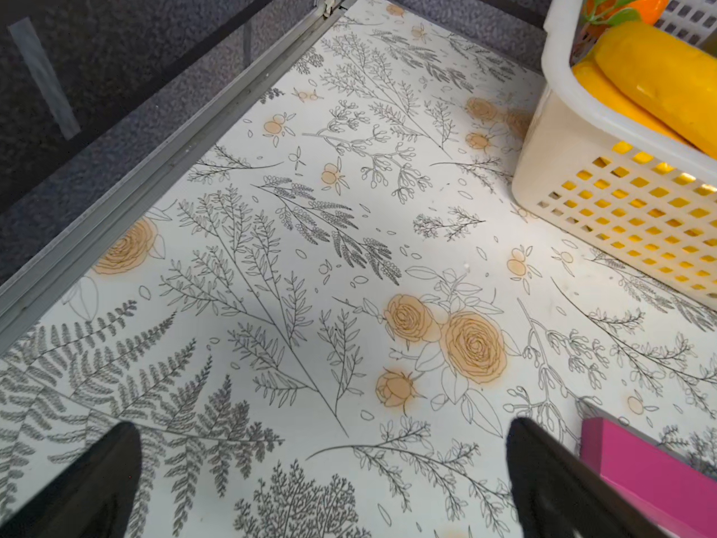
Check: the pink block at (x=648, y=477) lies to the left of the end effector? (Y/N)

N.

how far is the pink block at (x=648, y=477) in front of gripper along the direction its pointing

About 5.0 cm along the axis.

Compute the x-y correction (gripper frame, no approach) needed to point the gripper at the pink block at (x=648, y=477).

Shift 16.3 cm to the right and 10.1 cm down.

